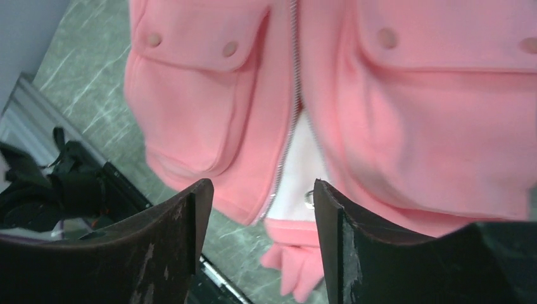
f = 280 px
How far does the hand need to go straight ahead to be even with the flap pocket at <472, 35> (centimeters)? Number only. 11
how far the zipper teeth at <297, 72> from gripper fingers
Measure in centimeters. Number only. 12
By how much, and which way, is the flap pocket at <472, 35> off to the side of the gripper (centimeters)? right 15
